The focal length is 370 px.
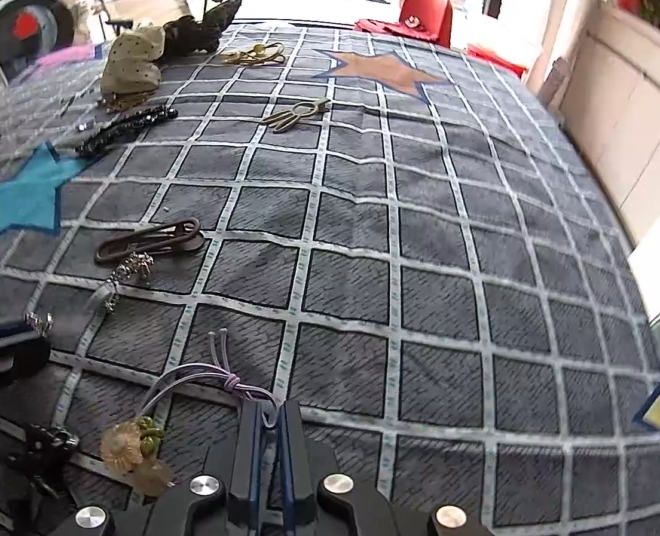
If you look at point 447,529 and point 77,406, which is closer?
point 447,529

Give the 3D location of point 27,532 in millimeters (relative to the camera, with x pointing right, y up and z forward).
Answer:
(-109, -95, 73)

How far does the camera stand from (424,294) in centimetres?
16.3

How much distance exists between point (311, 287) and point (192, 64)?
302mm

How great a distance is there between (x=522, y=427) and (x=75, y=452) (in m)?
0.179

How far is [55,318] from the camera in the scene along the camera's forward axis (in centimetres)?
13.3

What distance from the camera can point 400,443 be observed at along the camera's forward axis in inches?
4.73

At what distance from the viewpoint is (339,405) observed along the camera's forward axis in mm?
127

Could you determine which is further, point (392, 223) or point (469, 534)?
point (392, 223)

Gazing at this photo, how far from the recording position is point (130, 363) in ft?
0.409

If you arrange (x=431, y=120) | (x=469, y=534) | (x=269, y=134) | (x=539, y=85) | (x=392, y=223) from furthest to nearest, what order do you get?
(x=539, y=85) → (x=431, y=120) → (x=269, y=134) → (x=392, y=223) → (x=469, y=534)

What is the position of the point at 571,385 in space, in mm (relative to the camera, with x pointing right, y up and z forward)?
(119, -49, 143)

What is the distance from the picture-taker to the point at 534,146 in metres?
0.284

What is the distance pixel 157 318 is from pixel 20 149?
0.248 meters

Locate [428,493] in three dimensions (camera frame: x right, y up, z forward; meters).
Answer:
(0.038, -0.077, 0.110)

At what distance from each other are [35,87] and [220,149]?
1.208 feet

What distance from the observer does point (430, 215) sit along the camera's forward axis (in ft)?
0.642

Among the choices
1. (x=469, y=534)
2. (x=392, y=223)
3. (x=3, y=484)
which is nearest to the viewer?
(x=469, y=534)

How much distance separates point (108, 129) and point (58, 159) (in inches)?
1.75

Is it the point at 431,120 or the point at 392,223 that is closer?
the point at 392,223

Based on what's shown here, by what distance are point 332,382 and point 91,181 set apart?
0.627 feet

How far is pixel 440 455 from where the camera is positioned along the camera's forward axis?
119mm

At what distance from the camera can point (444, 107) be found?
0.295 meters
